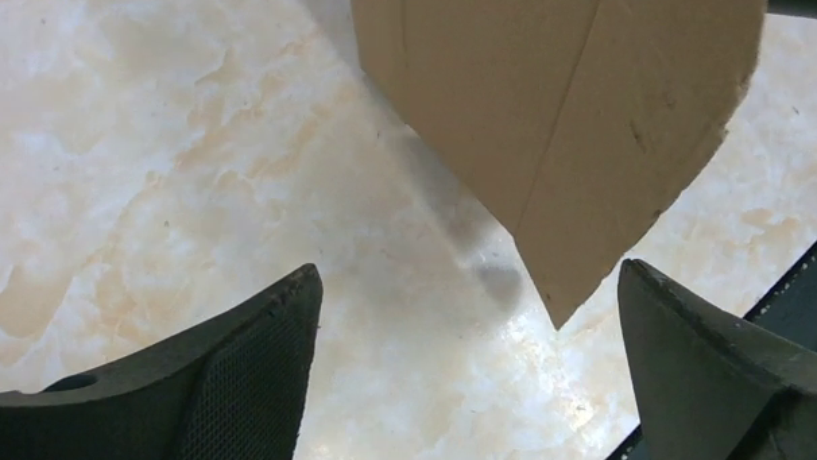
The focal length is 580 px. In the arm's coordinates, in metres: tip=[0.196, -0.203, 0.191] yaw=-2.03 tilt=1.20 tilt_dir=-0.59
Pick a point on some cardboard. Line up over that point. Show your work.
Cardboard: pixel (565, 82)
Spot straight below the gripper: (369, 332)
Gap right in the image ≈ 0.032 m
Gap up in the image ≈ 0.063 m
Image right, in the arm's axes = (cos(yaw), sin(yaw)) = (cos(-2.03), sin(-2.03)) = (-0.443, -0.896)
Image up, in the arm's axes = (-sin(yaw), cos(yaw)) = (0.896, -0.443)
Move = gap right × image right + gap up × image up = 0.032 × (-0.443, -0.896) + 0.063 × (0.896, -0.443) = (0.042, -0.057) m
Target = tip + move = (0.196, -0.203) + (0.042, -0.057) = (0.238, -0.260) m
Length of the move = √(0.042² + (-0.057)²) = 0.071 m
Lined up before moving (within 0.02 m)? 0.071 ≥ 0.02, so no
